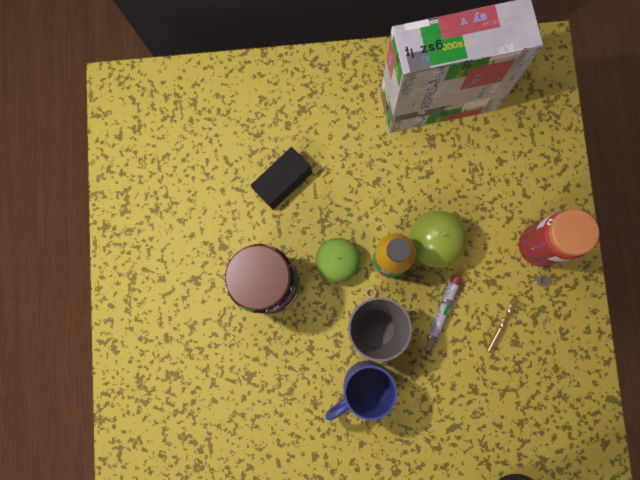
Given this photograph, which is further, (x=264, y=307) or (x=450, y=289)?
(x=450, y=289)

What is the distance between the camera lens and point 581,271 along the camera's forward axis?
869 mm

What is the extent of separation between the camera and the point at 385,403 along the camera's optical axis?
32.35 inches

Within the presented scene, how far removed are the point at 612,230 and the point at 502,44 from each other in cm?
113.1

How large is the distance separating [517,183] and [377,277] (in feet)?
0.839

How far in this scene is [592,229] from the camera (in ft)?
2.410

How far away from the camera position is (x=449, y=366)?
0.859m

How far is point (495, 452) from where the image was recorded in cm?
84.0

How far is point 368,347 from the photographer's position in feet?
2.754

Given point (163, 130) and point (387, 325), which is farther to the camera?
point (163, 130)

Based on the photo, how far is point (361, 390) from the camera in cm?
85.5

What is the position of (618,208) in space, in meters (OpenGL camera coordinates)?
(0.830, 0.088, -1.636)

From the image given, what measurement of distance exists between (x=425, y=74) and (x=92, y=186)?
53.8cm

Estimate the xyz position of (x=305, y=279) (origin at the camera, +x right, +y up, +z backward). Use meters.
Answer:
(-0.022, -0.059, -0.884)

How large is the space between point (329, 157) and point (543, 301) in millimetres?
384

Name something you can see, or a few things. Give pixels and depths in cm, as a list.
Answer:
- mug (366,392): 85.5 cm

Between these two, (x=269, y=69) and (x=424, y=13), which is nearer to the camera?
(x=269, y=69)

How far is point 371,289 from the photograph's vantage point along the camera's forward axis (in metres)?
0.872
